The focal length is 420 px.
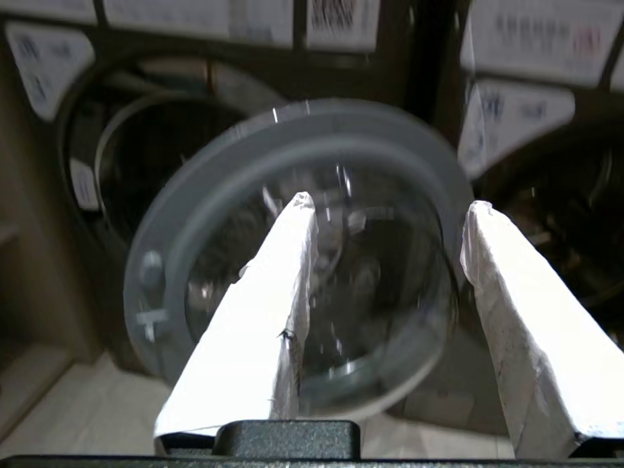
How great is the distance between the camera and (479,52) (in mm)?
561

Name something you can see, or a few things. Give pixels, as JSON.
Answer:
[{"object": "open door", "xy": [196, 195]}]

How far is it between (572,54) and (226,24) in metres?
0.477

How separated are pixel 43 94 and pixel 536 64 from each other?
771 mm

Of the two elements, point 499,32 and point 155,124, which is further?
point 155,124

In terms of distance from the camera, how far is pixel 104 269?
0.949 meters

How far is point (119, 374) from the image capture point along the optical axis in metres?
1.168

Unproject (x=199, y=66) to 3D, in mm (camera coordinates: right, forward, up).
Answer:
(-168, 658, 253)

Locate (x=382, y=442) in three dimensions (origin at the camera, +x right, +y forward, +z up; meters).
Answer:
(0.171, 1.004, -0.505)

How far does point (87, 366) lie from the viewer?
119.0 cm

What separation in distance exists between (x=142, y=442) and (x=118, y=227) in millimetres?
521

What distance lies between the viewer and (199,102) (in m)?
0.693

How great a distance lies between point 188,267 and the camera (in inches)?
19.45

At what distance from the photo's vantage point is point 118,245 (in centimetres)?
88.4

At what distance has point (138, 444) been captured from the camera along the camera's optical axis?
1.009 meters

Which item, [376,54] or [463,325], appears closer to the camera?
[376,54]

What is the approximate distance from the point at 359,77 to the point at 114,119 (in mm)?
415

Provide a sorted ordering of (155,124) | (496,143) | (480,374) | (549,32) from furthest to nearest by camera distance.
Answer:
(480,374)
(155,124)
(496,143)
(549,32)
